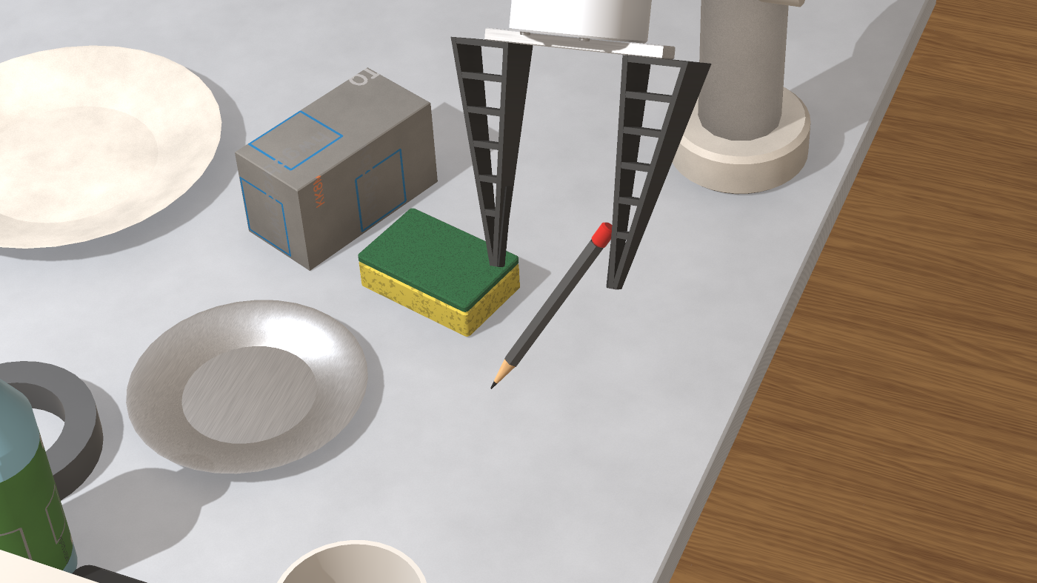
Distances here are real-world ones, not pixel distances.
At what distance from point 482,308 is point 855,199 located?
1.500m

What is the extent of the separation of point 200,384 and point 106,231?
6.17 inches

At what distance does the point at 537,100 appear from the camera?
1.506 m

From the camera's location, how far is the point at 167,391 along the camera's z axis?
128.3 centimetres

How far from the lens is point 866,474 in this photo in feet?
7.748

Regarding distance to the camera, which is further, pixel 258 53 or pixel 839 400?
pixel 839 400

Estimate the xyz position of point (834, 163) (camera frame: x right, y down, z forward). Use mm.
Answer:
(231, -94, 1437)

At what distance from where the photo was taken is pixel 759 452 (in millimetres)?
2394

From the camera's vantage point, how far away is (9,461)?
109.0 centimetres

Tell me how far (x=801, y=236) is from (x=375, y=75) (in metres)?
0.324

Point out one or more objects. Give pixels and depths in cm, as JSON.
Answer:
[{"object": "plate", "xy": [247, 386], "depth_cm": 129.0}, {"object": "box", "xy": [338, 167], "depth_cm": 134.5}]

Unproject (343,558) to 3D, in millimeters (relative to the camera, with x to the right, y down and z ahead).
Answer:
(-97, 149, 1095)

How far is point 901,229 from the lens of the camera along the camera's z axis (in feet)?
8.789

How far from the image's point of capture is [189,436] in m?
1.253

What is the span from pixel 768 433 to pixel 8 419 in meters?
1.459

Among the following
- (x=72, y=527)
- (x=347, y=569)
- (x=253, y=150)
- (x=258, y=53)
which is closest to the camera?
(x=347, y=569)

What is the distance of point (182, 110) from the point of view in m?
1.491

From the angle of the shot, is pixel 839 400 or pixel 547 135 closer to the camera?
pixel 547 135
